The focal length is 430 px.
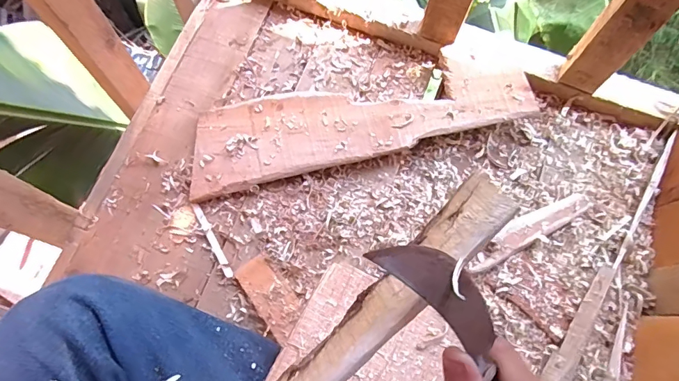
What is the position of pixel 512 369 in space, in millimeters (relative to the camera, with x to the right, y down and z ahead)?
(91, 95, 229)

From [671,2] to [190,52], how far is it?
0.595 m

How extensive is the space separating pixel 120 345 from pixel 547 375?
44.9 cm

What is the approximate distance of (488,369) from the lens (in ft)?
0.754

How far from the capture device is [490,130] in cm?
61.0

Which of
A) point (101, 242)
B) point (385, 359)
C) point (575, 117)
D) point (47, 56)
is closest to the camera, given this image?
point (385, 359)

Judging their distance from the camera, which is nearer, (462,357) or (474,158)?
(462,357)

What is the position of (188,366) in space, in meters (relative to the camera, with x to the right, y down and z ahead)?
(-0.111, 0.130, 0.320)

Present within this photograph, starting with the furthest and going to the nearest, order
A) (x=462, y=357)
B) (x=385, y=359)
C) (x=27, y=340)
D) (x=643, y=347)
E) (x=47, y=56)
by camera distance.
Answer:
(x=47, y=56), (x=643, y=347), (x=385, y=359), (x=27, y=340), (x=462, y=357)

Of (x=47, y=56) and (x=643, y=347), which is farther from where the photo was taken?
(x=47, y=56)

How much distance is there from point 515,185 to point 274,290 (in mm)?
346

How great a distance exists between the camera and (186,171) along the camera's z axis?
57.9cm

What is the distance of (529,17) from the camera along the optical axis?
6.423 ft

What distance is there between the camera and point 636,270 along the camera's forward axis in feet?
1.773

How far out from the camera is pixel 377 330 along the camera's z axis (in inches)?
8.06

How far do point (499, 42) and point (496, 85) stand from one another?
0.210 feet

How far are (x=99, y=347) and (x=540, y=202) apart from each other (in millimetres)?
517

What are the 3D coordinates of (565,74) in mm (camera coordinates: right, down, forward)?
(303, -156, 580)

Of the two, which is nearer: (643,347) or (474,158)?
(643,347)

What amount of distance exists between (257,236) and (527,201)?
357 millimetres

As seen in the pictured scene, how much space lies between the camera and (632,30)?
1.600 feet

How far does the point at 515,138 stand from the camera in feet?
1.993

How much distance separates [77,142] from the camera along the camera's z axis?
0.948m
